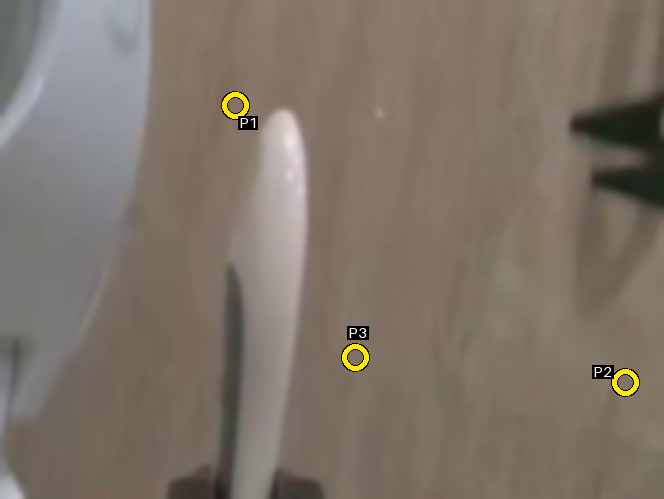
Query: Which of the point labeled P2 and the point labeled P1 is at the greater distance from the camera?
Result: point labeled P1
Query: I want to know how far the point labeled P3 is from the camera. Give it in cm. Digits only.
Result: 67.4
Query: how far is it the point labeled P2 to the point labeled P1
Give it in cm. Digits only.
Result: 42.7
